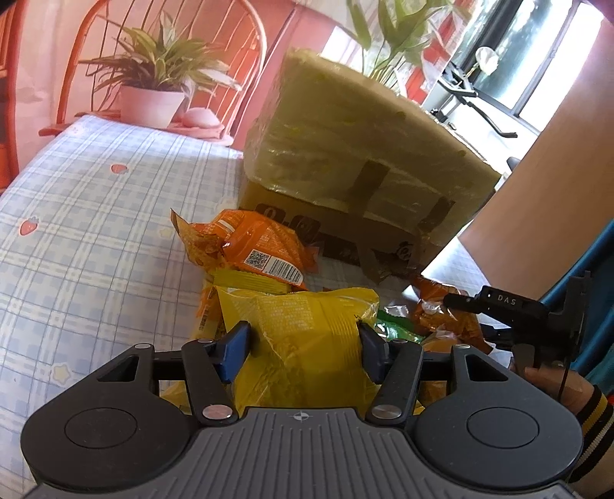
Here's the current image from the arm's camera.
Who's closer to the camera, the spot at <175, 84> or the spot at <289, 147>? The spot at <289, 147>
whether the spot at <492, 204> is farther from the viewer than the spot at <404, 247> Yes
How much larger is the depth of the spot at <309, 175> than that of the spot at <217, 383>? Around 214 millimetres
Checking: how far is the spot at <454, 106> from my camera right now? Around 1169 millimetres
